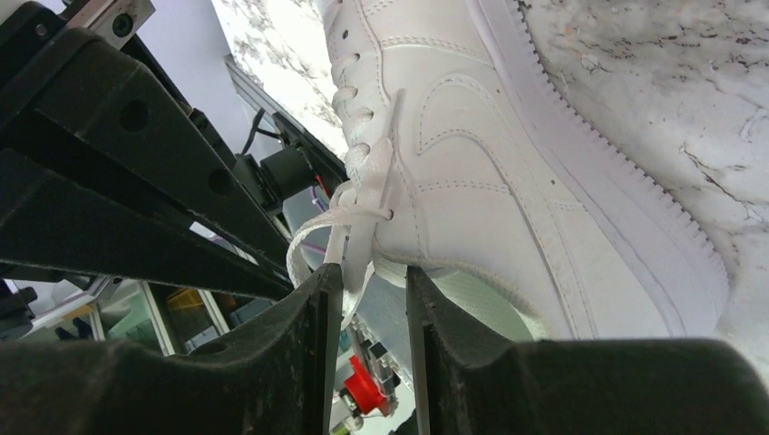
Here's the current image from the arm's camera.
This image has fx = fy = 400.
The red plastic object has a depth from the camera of 109.1 cm.
